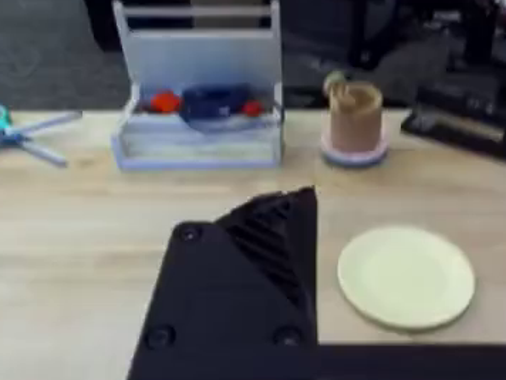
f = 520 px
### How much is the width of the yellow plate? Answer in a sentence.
The width across the yellow plate works out to 0.117m.

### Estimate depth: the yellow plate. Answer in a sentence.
As far as I can tell, the yellow plate is 0.455m from the camera.

